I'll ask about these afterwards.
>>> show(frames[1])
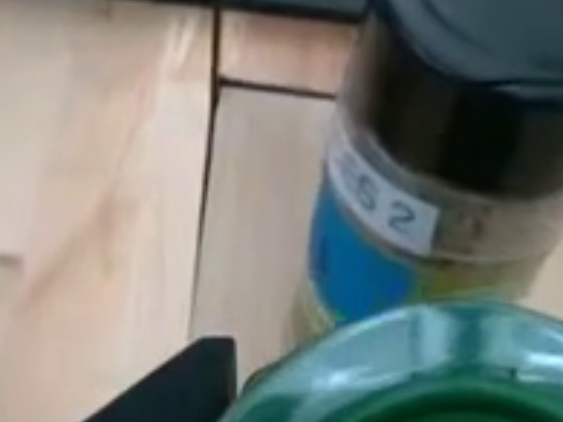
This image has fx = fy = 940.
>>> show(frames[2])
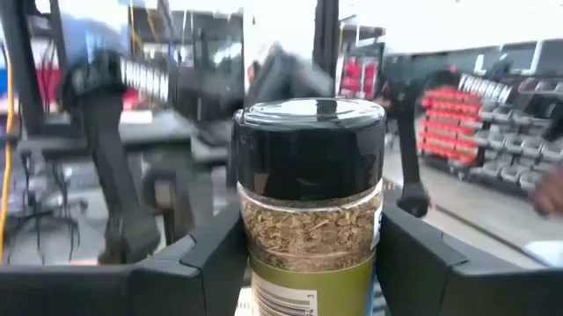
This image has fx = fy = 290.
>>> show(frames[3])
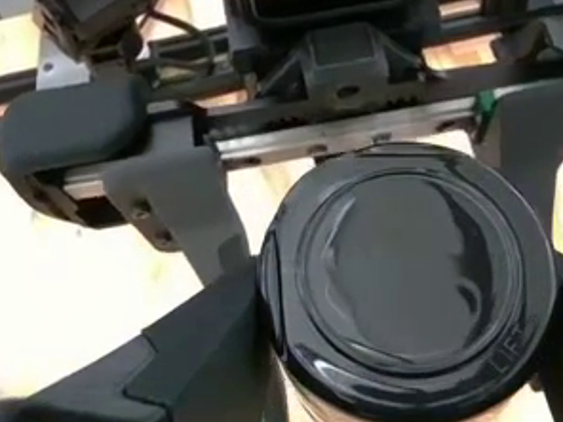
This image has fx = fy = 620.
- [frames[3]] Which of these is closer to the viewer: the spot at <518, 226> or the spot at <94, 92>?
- That's the spot at <518, 226>.
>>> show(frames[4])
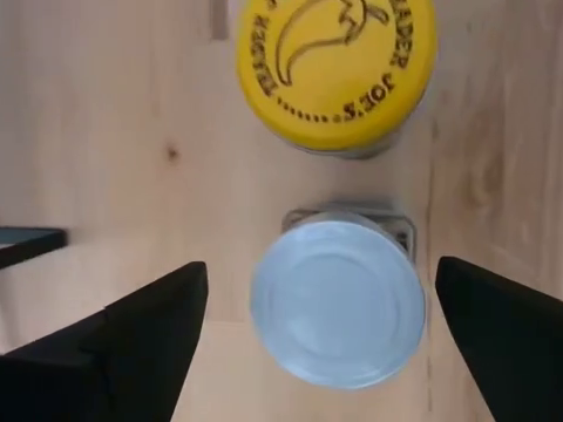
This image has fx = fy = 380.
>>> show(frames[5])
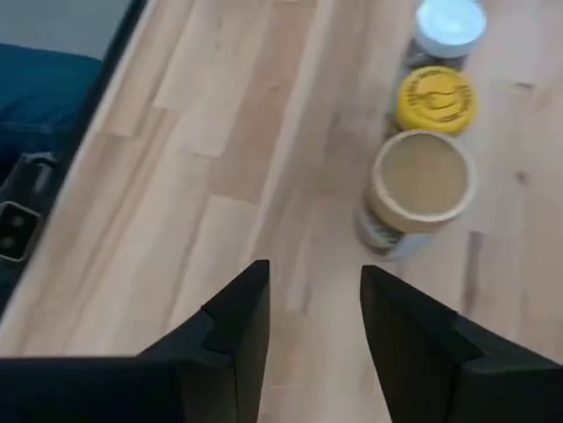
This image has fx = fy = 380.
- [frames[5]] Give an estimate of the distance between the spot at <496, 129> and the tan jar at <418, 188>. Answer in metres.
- My estimate is 0.186 meters.
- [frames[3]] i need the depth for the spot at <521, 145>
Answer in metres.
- Close to 0.161 meters.
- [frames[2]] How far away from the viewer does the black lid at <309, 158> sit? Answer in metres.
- That's 0.067 meters.
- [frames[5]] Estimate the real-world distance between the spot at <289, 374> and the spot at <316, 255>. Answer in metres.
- It comes to 0.095 meters.
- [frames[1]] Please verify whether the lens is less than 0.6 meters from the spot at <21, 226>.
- yes
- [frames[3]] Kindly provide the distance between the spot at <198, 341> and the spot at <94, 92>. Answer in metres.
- It's about 0.111 meters.
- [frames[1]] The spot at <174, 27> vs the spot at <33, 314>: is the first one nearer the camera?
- no
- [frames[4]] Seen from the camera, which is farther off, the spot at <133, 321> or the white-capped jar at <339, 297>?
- The white-capped jar at <339, 297> is the farther one.
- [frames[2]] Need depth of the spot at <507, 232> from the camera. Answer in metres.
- 2.262 meters, roughly.
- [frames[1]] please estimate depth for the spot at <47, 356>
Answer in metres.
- It's 0.373 meters away.
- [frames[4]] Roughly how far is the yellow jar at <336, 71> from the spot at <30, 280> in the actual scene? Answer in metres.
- Approximately 0.260 meters.
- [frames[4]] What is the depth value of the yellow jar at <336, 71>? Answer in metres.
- I'd estimate 0.087 meters.
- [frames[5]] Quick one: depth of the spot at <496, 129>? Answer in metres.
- It's roughly 0.346 meters from the lens.
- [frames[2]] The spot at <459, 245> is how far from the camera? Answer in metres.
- About 0.065 meters from the camera.
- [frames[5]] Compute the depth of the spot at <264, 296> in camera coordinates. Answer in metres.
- Depth: 0.084 meters.
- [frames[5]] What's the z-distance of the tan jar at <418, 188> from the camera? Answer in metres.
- About 0.217 meters.
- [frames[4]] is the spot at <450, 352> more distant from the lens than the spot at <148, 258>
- no
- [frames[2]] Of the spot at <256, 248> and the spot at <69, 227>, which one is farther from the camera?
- That's the spot at <69, 227>.
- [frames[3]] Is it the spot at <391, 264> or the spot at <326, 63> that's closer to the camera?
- Pretty sure it's the spot at <391, 264>.
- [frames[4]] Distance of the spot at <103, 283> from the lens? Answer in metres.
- The camera is 0.241 meters from the spot at <103, 283>.
